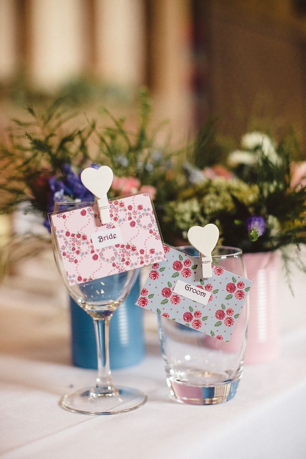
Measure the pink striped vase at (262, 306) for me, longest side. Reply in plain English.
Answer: close to 10.7 cm
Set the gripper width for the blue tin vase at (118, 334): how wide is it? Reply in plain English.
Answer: 7.4 cm
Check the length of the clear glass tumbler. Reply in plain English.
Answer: Looks like 13.4 cm.
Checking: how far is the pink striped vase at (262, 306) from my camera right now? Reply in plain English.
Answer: Depth: 70.8 cm.
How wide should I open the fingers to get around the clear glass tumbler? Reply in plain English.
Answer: Probably around 7.2 cm.
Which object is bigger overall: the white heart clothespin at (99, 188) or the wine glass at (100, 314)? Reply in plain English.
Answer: The wine glass.
